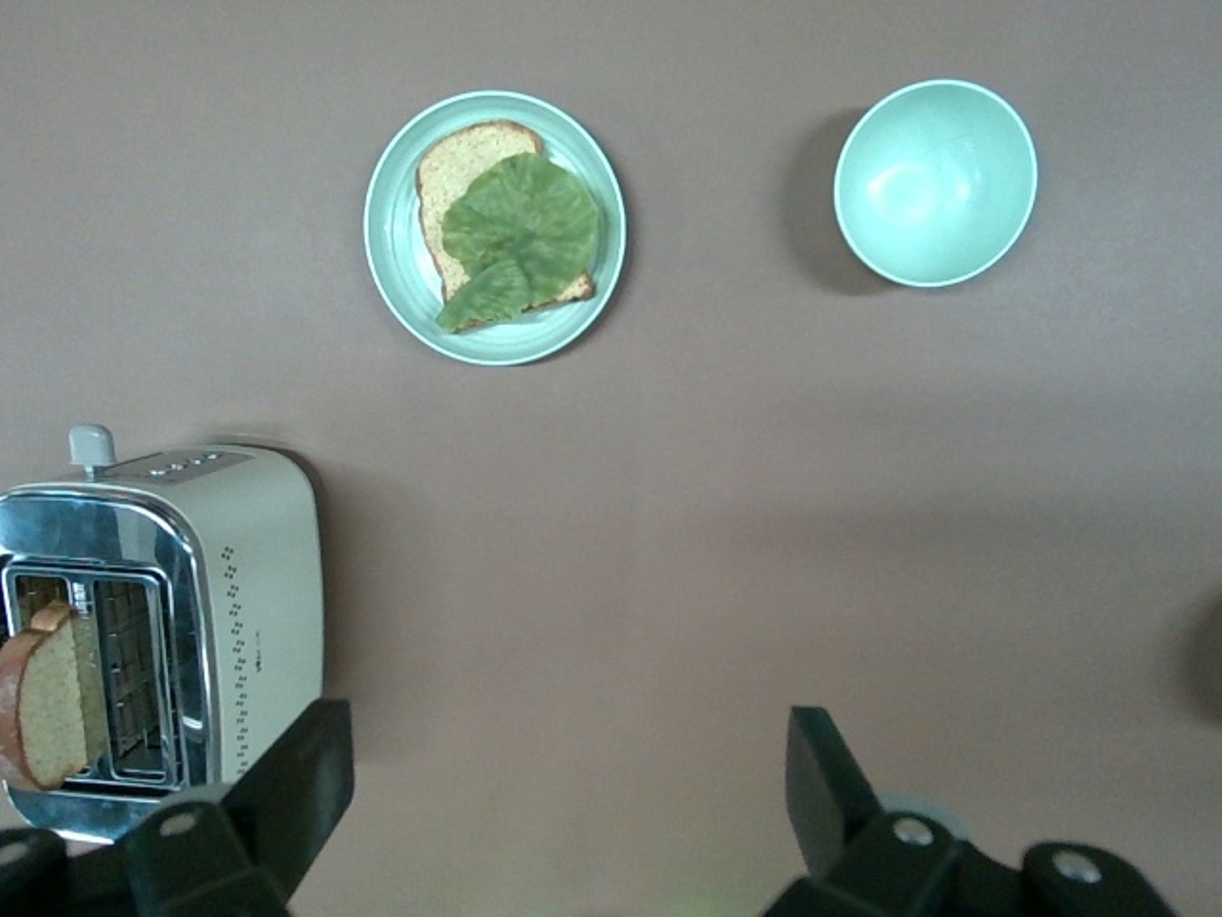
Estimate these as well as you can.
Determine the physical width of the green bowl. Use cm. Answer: 13.3 centimetres
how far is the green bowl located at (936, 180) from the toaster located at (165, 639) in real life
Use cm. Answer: 62.3 centimetres
